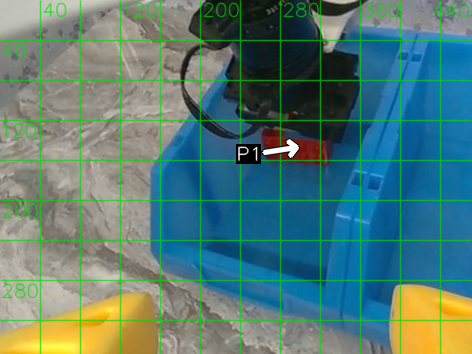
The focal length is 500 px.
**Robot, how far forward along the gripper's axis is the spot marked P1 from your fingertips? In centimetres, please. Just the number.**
35.0

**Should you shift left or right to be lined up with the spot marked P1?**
right

